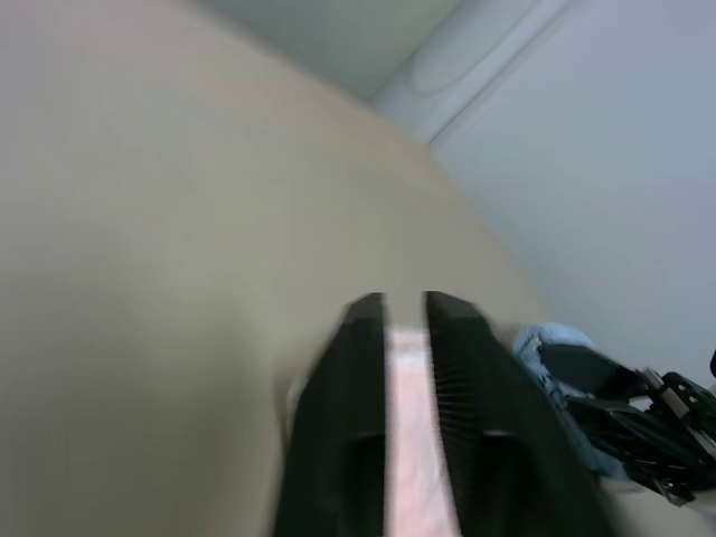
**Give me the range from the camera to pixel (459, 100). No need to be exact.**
Roughly 1.07 metres

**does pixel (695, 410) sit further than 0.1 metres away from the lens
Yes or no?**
Yes

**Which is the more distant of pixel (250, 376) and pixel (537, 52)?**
Pixel (537, 52)

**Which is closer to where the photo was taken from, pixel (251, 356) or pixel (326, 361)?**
Pixel (326, 361)

